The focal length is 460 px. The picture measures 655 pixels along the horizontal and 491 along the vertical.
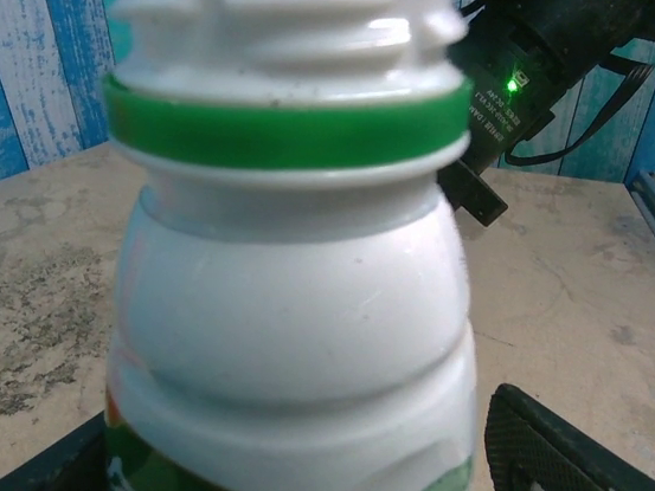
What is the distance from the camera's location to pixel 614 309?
33.5 cm

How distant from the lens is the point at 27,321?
0.309m

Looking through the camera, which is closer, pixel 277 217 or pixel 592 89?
pixel 277 217

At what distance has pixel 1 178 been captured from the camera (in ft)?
1.838

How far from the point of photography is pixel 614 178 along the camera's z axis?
2.050ft

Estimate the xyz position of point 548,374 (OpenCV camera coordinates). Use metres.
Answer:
(0.132, 0.077, 0.276)

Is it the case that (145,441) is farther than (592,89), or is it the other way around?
(592,89)

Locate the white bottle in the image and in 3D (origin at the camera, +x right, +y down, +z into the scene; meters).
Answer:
(295, 322), at (-0.004, 0.009, 0.052)

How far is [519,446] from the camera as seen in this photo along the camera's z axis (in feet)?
0.259

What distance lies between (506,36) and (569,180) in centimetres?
43.6

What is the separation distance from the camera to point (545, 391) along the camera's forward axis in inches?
10.36

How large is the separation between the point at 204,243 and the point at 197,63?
2.1 cm

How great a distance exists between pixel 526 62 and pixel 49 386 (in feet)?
0.979

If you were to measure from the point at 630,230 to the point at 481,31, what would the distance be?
0.343m

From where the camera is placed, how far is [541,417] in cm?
7.6

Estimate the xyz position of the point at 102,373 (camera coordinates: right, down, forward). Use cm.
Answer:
(-13.3, 7.6, 26.8)

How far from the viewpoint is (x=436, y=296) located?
59 millimetres

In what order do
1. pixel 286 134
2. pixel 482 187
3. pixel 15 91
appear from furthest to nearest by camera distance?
pixel 15 91
pixel 482 187
pixel 286 134
